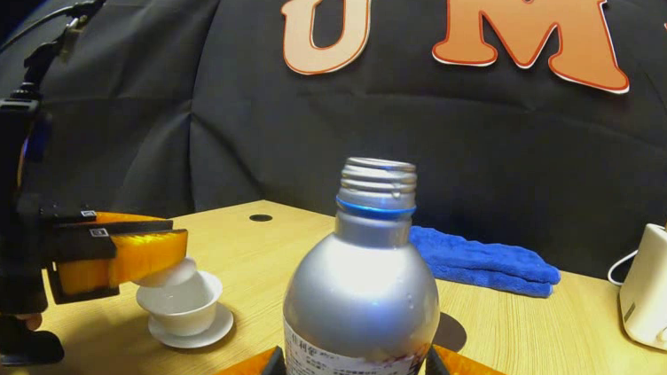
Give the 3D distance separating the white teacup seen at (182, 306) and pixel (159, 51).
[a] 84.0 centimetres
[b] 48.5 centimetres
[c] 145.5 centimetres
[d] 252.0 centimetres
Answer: [a] 84.0 centimetres
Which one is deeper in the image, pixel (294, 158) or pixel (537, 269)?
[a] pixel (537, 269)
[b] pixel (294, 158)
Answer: [b] pixel (294, 158)
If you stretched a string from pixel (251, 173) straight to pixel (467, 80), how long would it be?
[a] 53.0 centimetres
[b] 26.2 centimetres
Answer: [a] 53.0 centimetres
